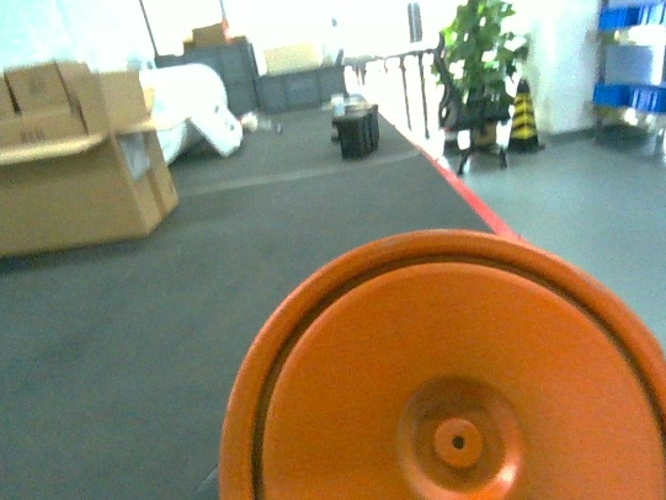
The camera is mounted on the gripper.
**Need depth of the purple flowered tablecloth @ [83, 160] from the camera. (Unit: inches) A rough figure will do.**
I don't see a purple flowered tablecloth.

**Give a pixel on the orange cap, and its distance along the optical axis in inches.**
[459, 418], 3in

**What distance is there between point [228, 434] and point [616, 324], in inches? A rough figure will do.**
2in

